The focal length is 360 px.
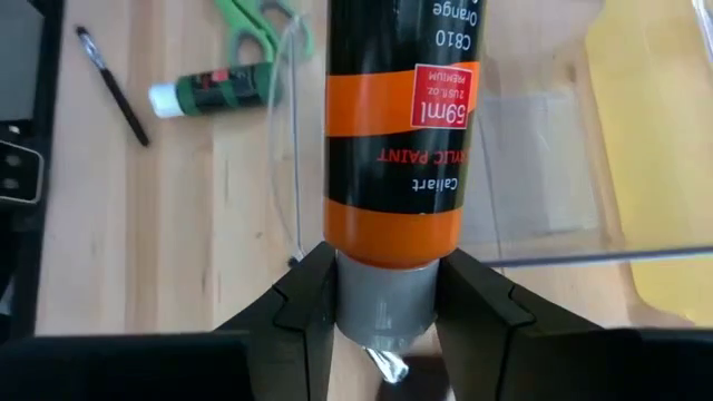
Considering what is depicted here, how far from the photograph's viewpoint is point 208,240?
11.38 inches

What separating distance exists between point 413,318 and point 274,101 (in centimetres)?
25.8

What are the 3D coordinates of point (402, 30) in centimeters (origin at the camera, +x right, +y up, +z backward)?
(0.9, 3.1, -6.7)

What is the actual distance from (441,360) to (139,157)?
290mm

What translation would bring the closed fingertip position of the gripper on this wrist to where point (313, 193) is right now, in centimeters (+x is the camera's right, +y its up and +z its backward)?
(-4.4, 2.3, -18.4)

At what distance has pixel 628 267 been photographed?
27.2 cm

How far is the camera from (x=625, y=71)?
26.6cm

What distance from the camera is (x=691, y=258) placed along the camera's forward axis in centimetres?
21.6

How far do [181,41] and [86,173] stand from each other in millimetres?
140

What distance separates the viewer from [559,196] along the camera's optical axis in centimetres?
28.4

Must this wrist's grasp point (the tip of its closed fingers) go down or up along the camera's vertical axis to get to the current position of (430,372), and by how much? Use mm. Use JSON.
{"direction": "down", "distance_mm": 105}

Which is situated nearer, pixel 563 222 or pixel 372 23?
pixel 372 23

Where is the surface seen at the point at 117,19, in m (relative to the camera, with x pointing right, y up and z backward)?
(-0.219, 0.165, -0.331)

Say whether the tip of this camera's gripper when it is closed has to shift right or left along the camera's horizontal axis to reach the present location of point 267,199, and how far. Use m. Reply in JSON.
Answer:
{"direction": "left", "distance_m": 0.081}

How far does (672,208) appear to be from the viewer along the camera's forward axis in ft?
0.757

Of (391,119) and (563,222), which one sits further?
(563,222)

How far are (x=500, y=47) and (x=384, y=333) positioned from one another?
0.304 metres

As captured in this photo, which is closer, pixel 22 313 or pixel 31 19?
pixel 22 313

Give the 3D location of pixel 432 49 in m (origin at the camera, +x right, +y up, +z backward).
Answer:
(0.015, 0.028, -0.068)

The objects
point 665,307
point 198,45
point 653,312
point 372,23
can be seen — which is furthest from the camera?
point 198,45

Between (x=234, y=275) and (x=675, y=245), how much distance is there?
30.4 cm

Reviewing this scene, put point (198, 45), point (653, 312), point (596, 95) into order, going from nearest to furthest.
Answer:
point (653, 312) < point (596, 95) < point (198, 45)

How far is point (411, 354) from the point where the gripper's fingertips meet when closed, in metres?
0.182

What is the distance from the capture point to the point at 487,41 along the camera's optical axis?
0.313 meters

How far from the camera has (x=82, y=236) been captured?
29.3 centimetres

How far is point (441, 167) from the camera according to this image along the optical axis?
7.5 cm

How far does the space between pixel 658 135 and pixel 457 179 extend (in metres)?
0.245
